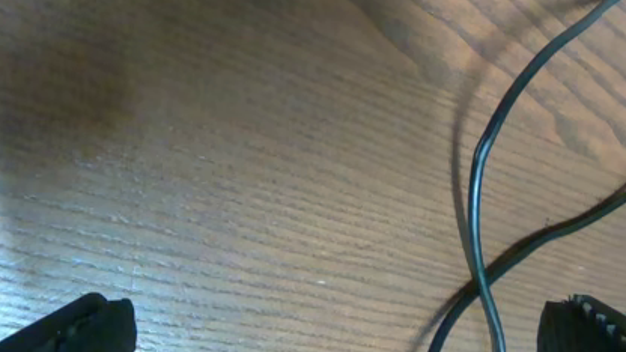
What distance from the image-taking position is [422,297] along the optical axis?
20.1cm

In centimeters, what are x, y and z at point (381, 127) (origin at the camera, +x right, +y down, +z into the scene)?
(2.6, -1.8, 18.0)

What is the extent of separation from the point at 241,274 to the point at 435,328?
3.59 inches

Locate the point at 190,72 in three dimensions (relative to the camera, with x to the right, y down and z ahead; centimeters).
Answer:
(-3.7, -3.1, 14.9)

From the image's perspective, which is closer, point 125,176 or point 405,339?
point 125,176

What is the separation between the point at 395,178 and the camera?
18.6 cm

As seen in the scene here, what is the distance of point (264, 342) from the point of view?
0.174m

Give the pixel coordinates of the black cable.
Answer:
[474, 181]

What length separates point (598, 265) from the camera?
0.812 ft

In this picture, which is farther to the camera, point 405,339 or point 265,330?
point 405,339

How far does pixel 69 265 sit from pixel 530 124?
18.6 centimetres

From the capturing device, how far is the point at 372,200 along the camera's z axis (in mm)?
184

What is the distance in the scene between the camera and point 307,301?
17.9 centimetres

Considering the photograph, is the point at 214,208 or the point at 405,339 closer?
the point at 214,208

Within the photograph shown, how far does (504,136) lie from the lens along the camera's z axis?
20.7 centimetres

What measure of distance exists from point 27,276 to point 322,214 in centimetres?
9.1

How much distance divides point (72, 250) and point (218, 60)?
0.070 meters

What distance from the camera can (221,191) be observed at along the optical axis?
159mm
